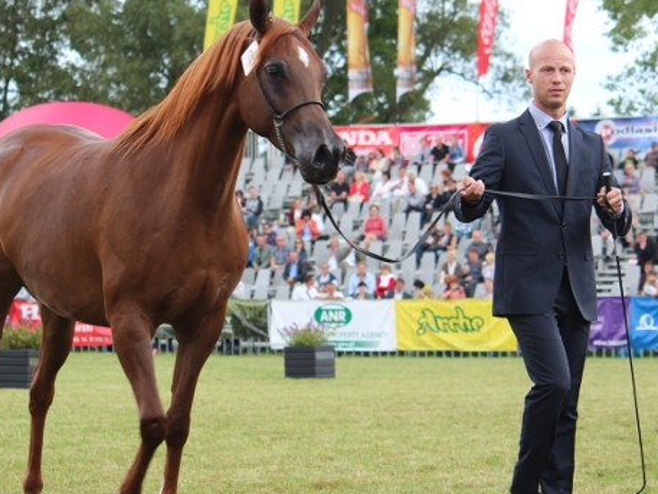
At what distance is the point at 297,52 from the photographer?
5.52 meters

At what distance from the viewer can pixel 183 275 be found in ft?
18.8

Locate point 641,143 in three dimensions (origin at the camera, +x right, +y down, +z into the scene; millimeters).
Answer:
(7448, -2471, 28639)

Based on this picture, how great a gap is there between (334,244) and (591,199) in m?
19.8

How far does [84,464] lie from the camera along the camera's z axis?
846 cm

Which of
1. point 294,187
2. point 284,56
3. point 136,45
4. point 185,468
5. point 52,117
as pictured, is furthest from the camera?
point 136,45

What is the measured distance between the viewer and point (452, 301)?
21904mm

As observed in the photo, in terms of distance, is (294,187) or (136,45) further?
(136,45)

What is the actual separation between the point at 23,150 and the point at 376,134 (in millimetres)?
23987

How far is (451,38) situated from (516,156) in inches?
1714

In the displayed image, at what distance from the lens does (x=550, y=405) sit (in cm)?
577

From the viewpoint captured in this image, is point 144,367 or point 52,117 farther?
point 52,117

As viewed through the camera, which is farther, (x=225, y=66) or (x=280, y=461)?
(x=280, y=461)

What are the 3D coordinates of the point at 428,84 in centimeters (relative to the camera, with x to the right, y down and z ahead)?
(412, -674, 4981)

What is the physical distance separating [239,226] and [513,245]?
1.38m

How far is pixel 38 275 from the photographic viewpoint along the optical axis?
6526 millimetres

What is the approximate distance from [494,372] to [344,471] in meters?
10.3

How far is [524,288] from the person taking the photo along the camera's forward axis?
5855 millimetres

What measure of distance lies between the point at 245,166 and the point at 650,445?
24.8 metres

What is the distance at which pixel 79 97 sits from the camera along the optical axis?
147 ft

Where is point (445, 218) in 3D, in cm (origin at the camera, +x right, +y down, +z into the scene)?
(249, -61, 2561)

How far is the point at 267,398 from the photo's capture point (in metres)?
13.9

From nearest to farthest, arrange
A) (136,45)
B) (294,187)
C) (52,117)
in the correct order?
(52,117) → (294,187) → (136,45)
